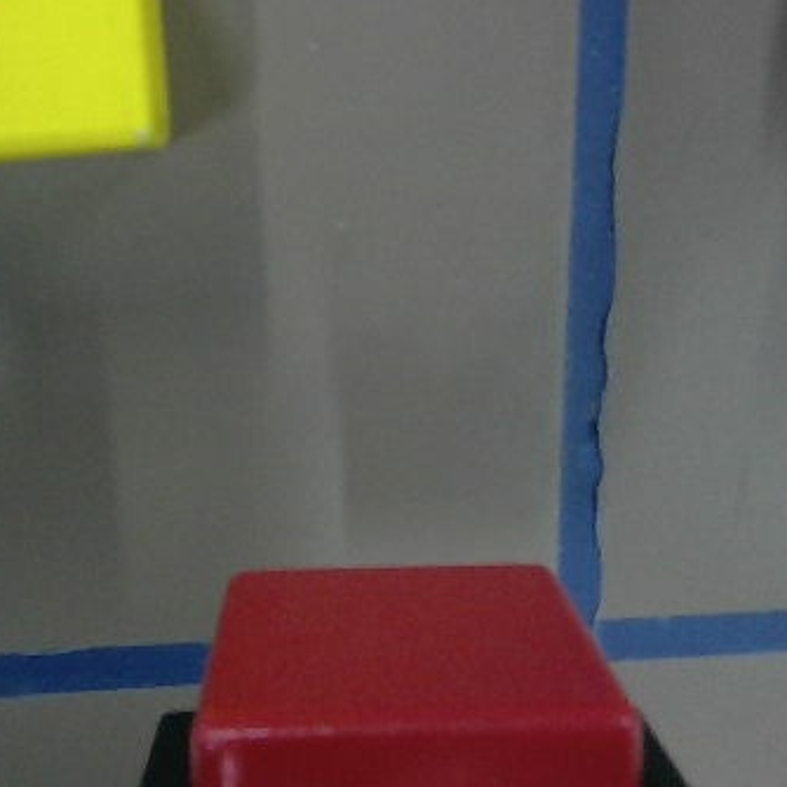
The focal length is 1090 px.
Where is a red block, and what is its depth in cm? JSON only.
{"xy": [416, 767], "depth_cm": 12.0}
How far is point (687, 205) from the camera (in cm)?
22.3
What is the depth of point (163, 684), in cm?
23.4
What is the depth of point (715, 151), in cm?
22.1
